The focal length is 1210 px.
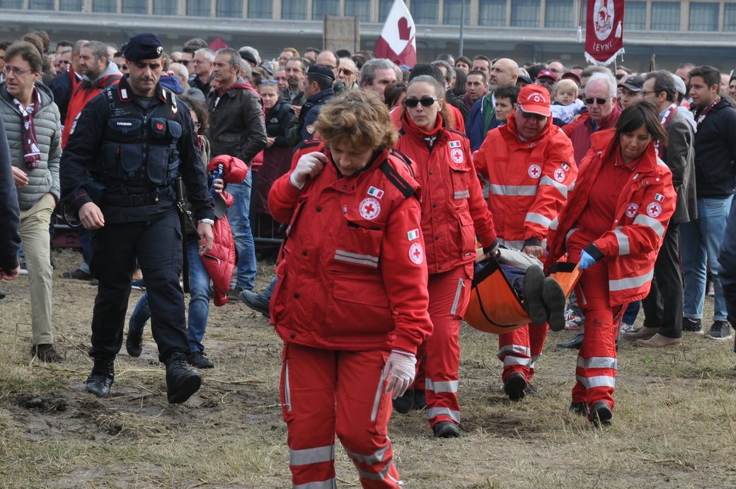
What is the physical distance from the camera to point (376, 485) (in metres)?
5.29

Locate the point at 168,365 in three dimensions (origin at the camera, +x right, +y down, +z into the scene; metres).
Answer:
(-1.34, 0.81, 8.07)

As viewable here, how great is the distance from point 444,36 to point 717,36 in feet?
50.0

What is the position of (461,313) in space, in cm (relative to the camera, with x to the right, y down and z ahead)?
(60, 45, 781)

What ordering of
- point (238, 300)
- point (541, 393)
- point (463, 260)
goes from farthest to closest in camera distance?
point (238, 300) > point (541, 393) > point (463, 260)

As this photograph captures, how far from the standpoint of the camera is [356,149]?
17.0 ft

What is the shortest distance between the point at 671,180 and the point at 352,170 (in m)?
3.46

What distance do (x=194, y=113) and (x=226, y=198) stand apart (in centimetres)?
85

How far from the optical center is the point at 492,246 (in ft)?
26.5

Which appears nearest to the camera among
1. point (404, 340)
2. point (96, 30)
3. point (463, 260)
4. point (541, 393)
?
point (404, 340)

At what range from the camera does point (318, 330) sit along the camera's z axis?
512 centimetres

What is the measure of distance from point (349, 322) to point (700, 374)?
572cm

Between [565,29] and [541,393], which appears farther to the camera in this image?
[565,29]

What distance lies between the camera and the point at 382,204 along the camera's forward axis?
17.1 ft

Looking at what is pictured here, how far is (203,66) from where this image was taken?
49.1ft

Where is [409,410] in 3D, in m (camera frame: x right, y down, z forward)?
(0.29, 1.17, 8.53)

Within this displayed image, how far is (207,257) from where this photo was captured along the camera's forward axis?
923 centimetres

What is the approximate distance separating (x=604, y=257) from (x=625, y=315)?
4133 mm

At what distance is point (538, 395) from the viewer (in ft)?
29.7

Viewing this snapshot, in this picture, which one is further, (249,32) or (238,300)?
(249,32)

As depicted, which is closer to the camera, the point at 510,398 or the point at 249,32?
the point at 510,398

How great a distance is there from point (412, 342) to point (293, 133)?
914 centimetres

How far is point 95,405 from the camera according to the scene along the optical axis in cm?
831
